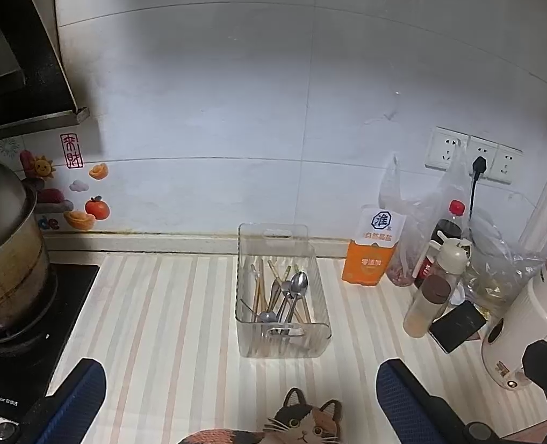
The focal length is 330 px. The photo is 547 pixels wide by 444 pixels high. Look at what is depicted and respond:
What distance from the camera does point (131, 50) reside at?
48.5 cm

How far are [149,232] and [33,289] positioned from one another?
1.009 feet

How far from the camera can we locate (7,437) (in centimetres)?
5.4

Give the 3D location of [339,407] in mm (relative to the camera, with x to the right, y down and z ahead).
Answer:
(115, 294, 469)

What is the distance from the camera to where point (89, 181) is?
635mm

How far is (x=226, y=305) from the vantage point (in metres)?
0.619

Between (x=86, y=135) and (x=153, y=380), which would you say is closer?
(x=153, y=380)

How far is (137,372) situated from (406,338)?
508mm

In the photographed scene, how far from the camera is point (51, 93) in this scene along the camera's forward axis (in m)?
0.422

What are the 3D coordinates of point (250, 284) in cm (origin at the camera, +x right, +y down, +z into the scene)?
(-4.7, 12.7, 67.2)

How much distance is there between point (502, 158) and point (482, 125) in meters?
0.110

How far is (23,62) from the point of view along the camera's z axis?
36.2cm

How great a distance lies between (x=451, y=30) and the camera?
0.467 metres

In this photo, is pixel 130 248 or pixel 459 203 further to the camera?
pixel 130 248

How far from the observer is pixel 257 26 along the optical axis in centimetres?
47.9

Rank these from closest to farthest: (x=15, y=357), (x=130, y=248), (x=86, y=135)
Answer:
1. (x=15, y=357)
2. (x=86, y=135)
3. (x=130, y=248)

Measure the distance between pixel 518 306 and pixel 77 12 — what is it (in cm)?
94.8

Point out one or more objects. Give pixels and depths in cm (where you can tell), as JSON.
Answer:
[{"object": "black phone", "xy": [457, 326], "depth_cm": 61.2}, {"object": "striped mat", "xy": [156, 320], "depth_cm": 57.3}, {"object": "pink-lidded kettle", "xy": [531, 324]}, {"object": "clear plastic bin", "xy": [281, 336]}, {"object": "orange salt bag", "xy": [371, 253], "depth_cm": 65.5}]
